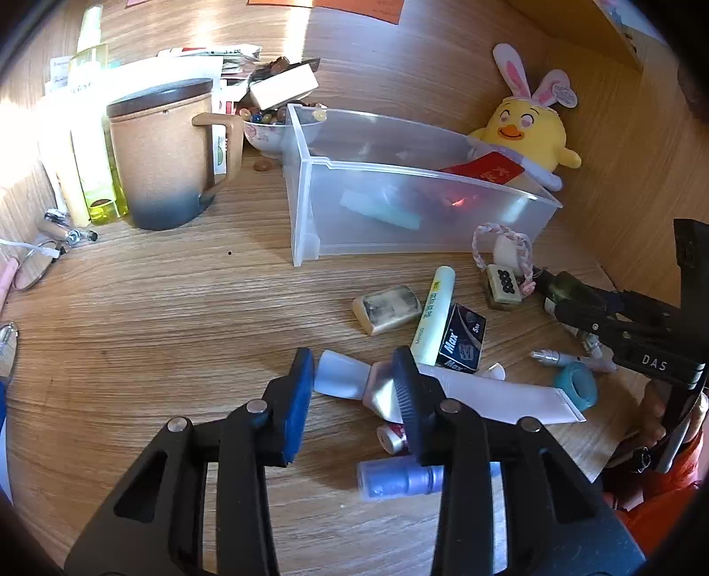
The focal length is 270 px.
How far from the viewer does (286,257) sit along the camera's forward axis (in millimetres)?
188

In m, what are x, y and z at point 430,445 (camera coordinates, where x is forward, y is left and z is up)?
(0.064, -0.021, -0.044)

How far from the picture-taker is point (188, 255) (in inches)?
6.74

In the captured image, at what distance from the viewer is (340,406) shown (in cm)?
12.6

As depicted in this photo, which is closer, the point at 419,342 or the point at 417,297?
the point at 419,342

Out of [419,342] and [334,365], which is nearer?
[334,365]

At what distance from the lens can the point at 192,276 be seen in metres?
0.16

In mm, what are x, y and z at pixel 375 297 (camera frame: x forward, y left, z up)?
(163, -12, -7)

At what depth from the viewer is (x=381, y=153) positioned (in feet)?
0.96

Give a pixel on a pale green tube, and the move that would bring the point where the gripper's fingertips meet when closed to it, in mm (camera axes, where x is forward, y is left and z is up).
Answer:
(432,310), offset (31, -48, 20)

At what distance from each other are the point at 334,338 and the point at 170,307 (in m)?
0.10

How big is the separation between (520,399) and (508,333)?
77 millimetres

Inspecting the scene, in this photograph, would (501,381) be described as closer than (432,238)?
Yes

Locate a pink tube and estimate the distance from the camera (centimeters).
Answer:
(488, 395), 11.2 centimeters

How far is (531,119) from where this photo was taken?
0.29m

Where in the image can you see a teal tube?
(379, 211)

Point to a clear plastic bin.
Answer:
[306, 186]

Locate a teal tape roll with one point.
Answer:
(576, 390)

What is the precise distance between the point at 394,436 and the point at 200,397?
3.74 inches

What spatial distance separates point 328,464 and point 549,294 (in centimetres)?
21.9

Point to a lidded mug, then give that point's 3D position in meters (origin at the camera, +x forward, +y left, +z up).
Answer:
(164, 155), at (0.137, 0.131, 0.090)

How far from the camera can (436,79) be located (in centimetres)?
32.8

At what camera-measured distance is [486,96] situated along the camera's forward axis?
14.27 inches
